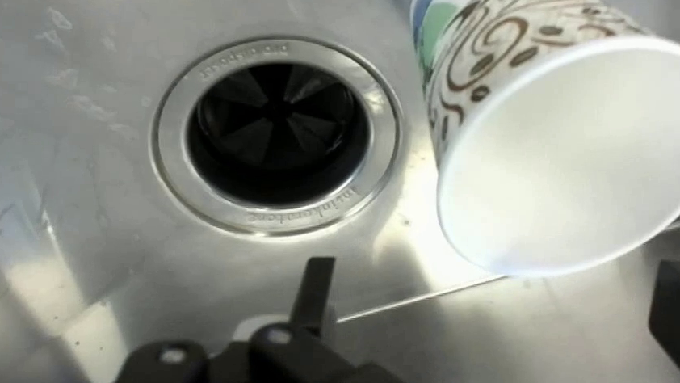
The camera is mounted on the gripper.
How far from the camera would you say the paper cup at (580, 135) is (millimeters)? 168 millimeters
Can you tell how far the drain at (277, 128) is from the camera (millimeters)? 322 millimeters
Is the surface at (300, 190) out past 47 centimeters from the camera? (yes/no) no
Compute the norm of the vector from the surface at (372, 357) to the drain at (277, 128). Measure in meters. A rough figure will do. 0.15 meters
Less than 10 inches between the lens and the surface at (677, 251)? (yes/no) no
